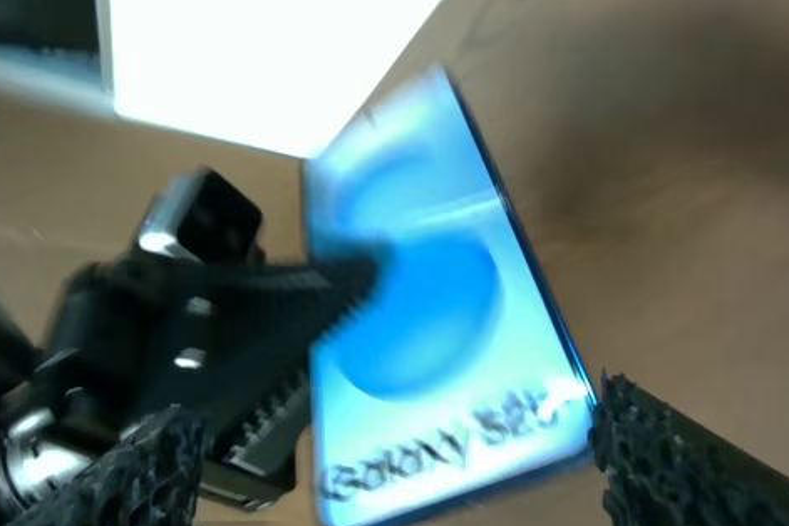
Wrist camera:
[request] Report the depth value at the phone near 454,391. (Unit: m) Digits only.
[reply] 0.141
[request] Give the lateral move that would center the gripper on the phone near 454,391. (Unit: m)
[reply] 0.020 right
